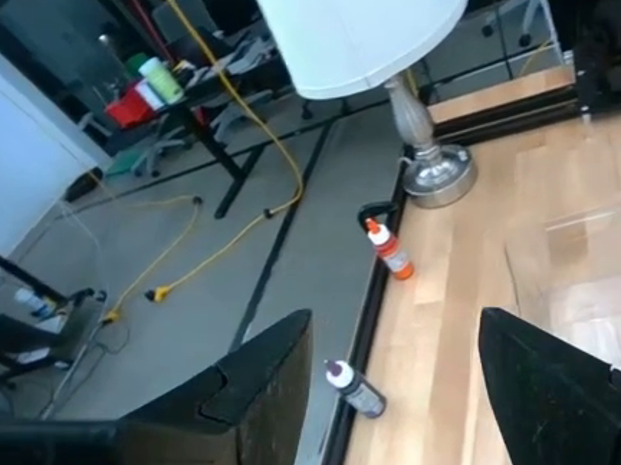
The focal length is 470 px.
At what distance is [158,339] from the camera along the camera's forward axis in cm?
271.9

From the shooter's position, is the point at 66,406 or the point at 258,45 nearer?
the point at 258,45

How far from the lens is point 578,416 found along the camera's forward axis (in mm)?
63

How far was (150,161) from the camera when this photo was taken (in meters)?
5.123

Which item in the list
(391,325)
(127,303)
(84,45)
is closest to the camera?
(391,325)

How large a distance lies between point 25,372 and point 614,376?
3796mm

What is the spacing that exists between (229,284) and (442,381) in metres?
2.234

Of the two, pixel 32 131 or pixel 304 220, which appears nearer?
pixel 304 220

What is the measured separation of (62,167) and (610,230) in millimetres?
5654

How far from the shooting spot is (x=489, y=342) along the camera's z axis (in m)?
0.097

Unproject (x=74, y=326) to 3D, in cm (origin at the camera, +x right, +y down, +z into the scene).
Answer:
(-162.6, 65.6, 337.6)

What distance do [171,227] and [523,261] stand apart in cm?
335.0

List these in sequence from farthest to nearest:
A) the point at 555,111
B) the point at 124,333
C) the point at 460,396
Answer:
1. the point at 124,333
2. the point at 555,111
3. the point at 460,396

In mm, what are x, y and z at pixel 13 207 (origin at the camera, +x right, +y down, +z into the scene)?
(-2915, -243, 4913)

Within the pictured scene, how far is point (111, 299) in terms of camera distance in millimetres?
3394

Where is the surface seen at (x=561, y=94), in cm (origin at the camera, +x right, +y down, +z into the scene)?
(43.5, -24.1, 76.9)

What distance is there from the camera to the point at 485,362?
9.9 cm

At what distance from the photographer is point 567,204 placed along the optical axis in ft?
2.059

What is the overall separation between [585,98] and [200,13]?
10.888 ft

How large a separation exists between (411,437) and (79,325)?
3.324 metres

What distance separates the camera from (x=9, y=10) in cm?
473.2

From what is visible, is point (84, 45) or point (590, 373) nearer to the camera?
point (590, 373)

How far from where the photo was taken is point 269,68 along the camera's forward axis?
2.213 metres
